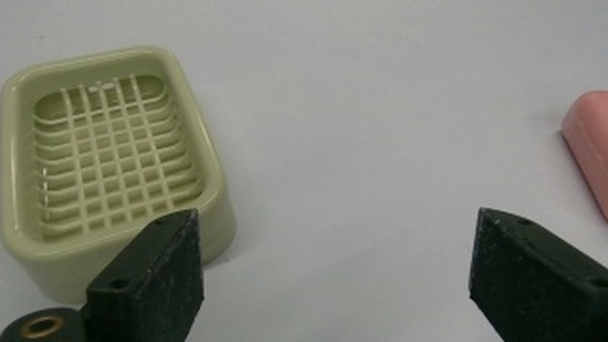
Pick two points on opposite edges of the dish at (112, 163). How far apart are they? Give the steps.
True size ≈ 8.4 cm
Edges: (0, 201), (208, 137)
Size in the image = √((208 - 0)² + (201 - 137)²) = 218 px
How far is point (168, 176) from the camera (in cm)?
19.2
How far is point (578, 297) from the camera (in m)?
0.068
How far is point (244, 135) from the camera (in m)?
0.228
